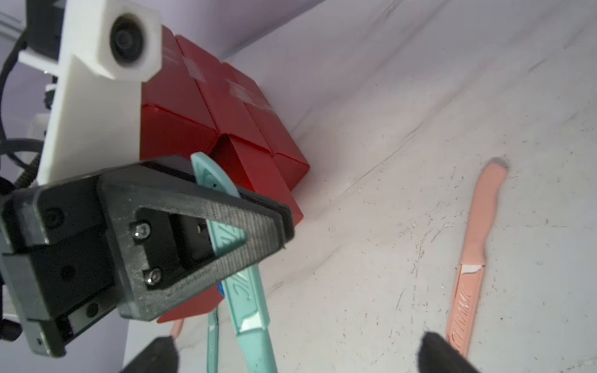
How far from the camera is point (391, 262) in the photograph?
1.012 ft

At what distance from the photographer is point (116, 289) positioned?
0.432 ft

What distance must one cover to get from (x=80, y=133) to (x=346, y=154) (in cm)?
28.6

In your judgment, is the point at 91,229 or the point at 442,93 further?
the point at 442,93

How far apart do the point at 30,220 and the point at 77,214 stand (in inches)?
0.55

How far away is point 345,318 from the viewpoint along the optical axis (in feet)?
1.080

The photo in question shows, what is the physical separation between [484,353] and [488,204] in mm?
118

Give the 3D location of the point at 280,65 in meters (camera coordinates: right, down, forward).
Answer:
(-0.029, -0.184, 0.473)

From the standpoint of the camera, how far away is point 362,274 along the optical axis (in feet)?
1.070

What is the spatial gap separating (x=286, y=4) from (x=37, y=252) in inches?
19.24

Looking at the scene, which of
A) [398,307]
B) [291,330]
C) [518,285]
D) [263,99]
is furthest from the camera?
[263,99]

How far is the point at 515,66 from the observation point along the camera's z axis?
0.270 metres

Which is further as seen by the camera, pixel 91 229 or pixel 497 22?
pixel 497 22

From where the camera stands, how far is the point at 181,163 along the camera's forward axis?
149 mm

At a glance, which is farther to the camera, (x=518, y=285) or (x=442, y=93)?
(x=442, y=93)

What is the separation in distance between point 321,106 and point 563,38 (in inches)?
9.76

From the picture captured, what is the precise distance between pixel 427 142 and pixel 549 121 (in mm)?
97

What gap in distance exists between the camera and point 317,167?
15.37 inches

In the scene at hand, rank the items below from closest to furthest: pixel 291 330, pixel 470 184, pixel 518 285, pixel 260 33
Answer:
pixel 518 285, pixel 470 184, pixel 291 330, pixel 260 33

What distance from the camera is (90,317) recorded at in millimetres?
126

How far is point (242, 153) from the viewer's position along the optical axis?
288 mm

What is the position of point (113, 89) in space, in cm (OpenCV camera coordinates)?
(-8.6, -4.2, 13.3)

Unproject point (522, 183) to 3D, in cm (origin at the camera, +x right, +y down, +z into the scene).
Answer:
(19.1, -0.2, 25.2)
